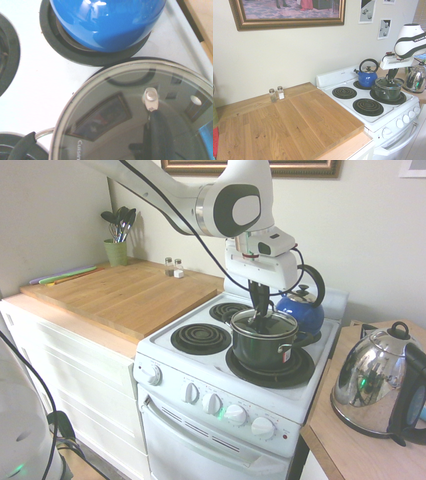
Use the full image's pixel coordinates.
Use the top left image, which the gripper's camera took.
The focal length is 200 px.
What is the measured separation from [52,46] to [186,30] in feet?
0.817

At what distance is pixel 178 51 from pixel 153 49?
0.149ft

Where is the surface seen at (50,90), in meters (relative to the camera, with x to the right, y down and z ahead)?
(-0.095, 0.021, 0.341)

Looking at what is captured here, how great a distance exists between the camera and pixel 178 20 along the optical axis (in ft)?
1.267

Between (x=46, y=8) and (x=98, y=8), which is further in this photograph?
(x=46, y=8)

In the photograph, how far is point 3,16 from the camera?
366 millimetres

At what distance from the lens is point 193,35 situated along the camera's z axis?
1.246 feet

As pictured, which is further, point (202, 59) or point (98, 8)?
point (202, 59)

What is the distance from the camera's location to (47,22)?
36.4 centimetres

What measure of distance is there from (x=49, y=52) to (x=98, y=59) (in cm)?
8.7

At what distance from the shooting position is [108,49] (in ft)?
1.039

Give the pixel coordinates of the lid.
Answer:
[139, 113]

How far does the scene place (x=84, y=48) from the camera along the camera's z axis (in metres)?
0.356

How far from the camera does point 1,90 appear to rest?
1.099ft

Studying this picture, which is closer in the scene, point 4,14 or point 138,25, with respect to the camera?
point 138,25

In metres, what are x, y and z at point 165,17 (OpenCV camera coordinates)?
(0.111, -0.115, 0.387)

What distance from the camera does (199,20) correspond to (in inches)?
15.29

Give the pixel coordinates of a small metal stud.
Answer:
[151, 96]

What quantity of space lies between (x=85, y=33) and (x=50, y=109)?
14.0 cm
